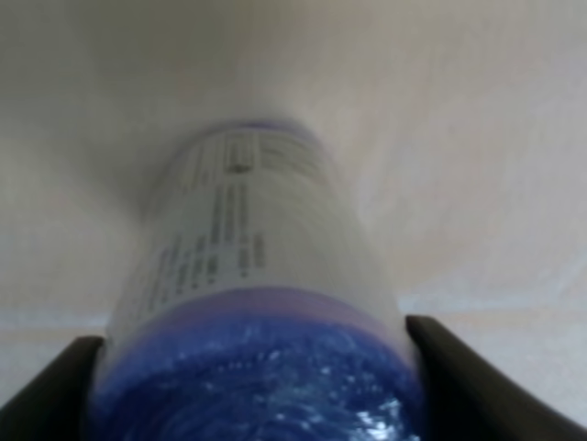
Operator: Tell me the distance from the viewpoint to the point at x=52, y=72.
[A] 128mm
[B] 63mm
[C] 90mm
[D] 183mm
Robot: [D]
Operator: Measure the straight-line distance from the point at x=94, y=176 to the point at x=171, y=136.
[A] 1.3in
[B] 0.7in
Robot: [A]
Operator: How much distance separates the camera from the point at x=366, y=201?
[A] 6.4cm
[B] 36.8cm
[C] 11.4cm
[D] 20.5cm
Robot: [D]
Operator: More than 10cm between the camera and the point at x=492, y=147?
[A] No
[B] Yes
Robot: [B]
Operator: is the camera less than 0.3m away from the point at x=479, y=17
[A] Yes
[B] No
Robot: [A]
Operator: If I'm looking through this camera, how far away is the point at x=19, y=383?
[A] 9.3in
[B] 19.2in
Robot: [A]
